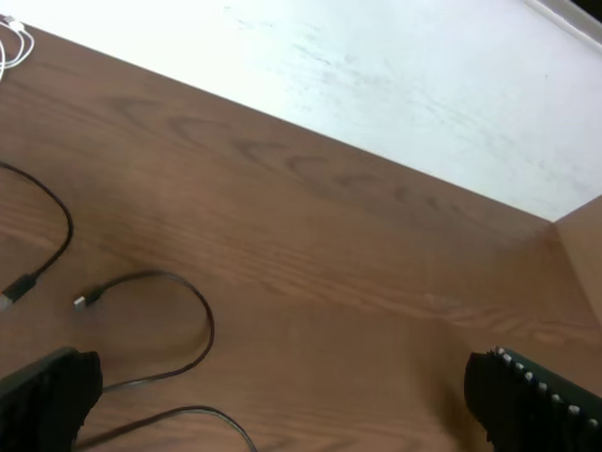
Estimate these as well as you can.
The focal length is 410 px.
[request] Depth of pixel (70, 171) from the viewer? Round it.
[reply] Roughly 0.50 m.
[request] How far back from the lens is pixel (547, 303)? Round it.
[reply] I'd say 0.89 m.
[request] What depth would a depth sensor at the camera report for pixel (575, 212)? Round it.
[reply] Depth: 1.06 m.
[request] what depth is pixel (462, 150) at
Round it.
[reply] Approximately 0.85 m.
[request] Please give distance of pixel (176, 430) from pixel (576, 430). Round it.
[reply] ~0.42 m
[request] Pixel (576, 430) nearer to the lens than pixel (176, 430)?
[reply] Yep
